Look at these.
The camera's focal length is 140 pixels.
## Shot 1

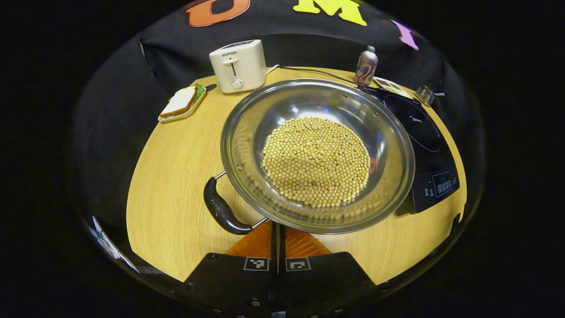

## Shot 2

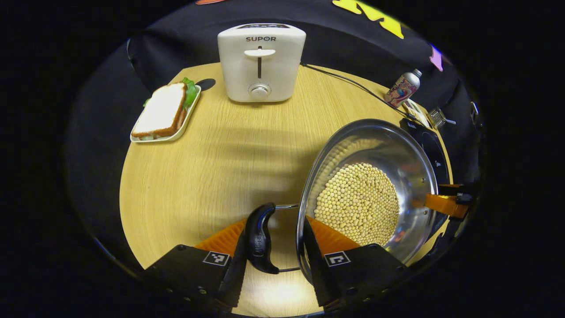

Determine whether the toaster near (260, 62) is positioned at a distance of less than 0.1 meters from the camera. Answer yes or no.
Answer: No.
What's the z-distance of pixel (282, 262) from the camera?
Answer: 0.139 meters.
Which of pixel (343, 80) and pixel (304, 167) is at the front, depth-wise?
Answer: Pixel (304, 167).
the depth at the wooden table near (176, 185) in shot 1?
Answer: 0.205 meters.
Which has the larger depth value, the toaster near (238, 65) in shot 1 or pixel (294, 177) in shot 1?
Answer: The toaster near (238, 65) in shot 1.
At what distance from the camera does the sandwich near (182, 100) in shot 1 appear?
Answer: 0.290 meters.
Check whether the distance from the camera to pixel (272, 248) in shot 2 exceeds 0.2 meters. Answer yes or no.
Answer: No.
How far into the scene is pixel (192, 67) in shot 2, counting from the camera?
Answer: 0.281 meters.
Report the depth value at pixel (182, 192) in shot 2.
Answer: 0.157 meters.
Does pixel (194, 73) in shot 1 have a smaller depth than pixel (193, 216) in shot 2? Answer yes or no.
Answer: No.
